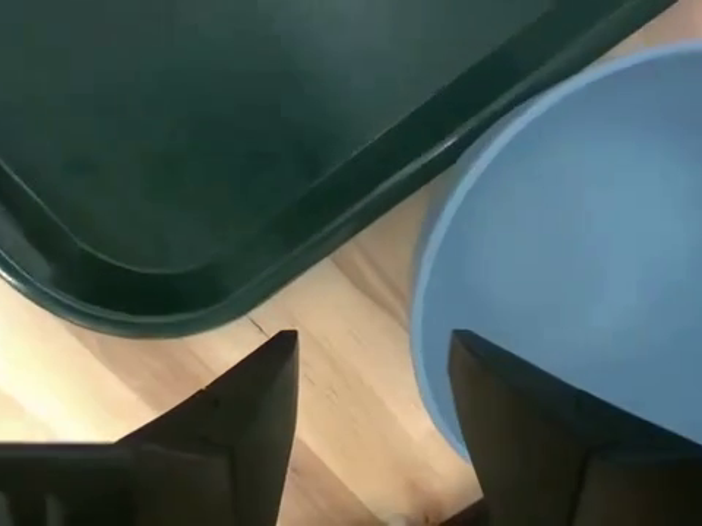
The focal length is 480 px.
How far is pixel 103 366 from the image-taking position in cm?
20.8

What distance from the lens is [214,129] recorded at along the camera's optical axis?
0.181 metres

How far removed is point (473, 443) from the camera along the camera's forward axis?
93 millimetres

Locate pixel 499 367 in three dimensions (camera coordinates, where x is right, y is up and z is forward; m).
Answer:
(0.026, -0.019, 0.086)

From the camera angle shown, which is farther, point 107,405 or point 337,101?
point 107,405

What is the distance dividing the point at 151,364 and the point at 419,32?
7.03 inches

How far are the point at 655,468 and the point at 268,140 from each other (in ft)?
0.540

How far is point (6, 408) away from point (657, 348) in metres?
0.285

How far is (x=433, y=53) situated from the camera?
0.595 ft

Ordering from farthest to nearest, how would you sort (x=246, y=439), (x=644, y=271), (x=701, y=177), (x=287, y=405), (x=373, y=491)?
(x=373, y=491), (x=644, y=271), (x=701, y=177), (x=287, y=405), (x=246, y=439)

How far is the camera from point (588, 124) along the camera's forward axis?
0.579 ft

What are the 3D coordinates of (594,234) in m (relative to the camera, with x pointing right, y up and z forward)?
(0.101, 0.012, 0.202)

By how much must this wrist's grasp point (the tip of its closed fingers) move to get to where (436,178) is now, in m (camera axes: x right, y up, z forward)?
(0.028, 0.053, 0.083)

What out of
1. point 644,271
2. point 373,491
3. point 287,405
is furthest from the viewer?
point 373,491

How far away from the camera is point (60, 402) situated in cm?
21.2

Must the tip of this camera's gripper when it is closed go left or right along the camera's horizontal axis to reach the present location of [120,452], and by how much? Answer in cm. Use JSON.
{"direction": "left", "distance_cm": 2.3}

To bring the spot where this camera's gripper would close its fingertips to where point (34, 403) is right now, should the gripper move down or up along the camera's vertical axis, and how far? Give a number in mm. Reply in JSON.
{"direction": "down", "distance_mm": 46}

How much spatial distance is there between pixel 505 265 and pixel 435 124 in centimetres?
6.6

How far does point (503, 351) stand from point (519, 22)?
14.3 cm

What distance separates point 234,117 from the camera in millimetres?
181

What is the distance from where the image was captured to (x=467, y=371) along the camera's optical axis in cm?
9.4

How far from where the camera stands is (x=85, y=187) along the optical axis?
18.2cm

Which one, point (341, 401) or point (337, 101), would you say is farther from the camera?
point (341, 401)

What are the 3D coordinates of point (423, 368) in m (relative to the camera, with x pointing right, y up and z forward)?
(0.022, -0.032, 0.145)

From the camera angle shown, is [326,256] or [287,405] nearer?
[287,405]

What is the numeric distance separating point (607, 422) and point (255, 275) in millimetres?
140

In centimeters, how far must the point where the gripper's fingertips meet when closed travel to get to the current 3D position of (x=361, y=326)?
10.7
